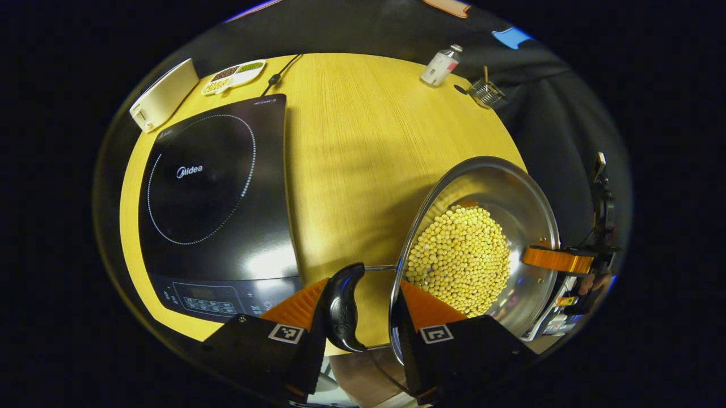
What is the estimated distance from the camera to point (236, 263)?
143 millimetres

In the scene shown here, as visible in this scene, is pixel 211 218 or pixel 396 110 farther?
pixel 396 110

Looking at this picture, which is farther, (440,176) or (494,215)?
(440,176)

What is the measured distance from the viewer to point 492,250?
0.193m

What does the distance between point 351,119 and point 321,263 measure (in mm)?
251

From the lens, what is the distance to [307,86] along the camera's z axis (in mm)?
264

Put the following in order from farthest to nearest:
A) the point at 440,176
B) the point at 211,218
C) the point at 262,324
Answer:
the point at 440,176, the point at 211,218, the point at 262,324

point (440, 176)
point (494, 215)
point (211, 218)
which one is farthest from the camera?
point (440, 176)

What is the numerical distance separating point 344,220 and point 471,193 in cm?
16.1

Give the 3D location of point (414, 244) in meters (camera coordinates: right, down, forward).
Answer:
(0.053, 0.044, 0.180)

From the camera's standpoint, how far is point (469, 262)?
0.184 meters

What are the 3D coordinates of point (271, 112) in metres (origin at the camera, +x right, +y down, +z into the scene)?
(-0.121, -0.142, 0.184)

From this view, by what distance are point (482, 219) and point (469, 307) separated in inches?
5.30

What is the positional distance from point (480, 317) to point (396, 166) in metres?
0.238

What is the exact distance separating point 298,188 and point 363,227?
0.101 metres

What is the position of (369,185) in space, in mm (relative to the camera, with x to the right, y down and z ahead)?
(8, -34, 244)

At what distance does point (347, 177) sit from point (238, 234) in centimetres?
15.8

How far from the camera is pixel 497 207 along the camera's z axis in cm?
19.7

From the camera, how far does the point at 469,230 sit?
191 mm

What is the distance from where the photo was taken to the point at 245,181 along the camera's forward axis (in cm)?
16.2

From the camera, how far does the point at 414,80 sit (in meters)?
0.339

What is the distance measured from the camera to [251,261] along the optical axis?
0.148 m

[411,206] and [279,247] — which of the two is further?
[411,206]
